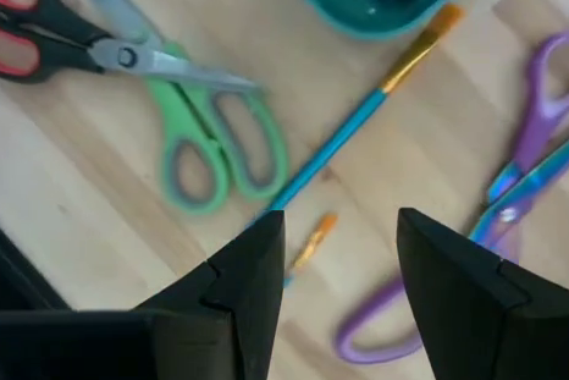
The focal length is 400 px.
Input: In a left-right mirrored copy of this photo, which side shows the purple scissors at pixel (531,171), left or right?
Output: Left.
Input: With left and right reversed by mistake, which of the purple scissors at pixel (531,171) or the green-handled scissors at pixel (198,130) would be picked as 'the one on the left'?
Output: The purple scissors.
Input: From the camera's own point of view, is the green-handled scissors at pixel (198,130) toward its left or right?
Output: Left.
